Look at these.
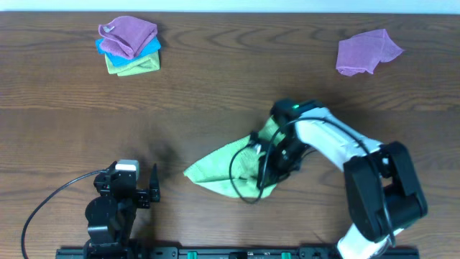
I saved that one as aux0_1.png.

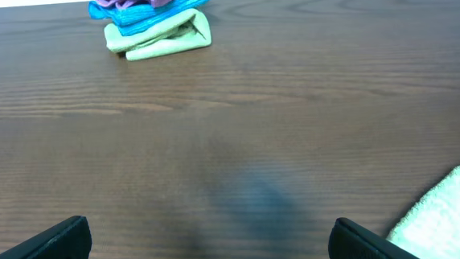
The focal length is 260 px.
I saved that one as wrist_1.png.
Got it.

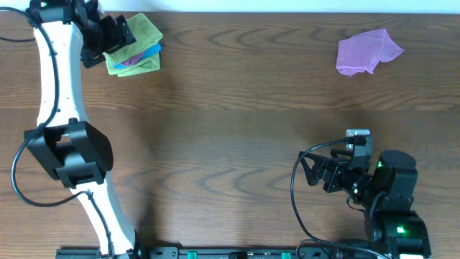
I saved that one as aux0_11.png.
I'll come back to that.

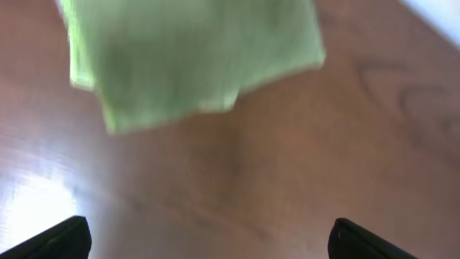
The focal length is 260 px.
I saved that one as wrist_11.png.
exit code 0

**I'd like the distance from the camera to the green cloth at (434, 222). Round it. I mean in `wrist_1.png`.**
21 centimetres

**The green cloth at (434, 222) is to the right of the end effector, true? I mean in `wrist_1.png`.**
yes

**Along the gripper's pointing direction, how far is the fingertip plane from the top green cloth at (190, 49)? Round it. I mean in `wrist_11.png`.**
10 centimetres

